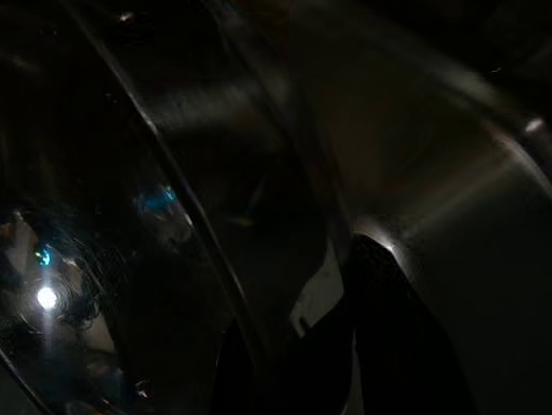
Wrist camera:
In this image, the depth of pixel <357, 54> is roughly 33 cm.
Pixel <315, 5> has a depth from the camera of 30 cm.
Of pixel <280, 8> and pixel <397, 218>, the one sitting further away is pixel <397, 218>.
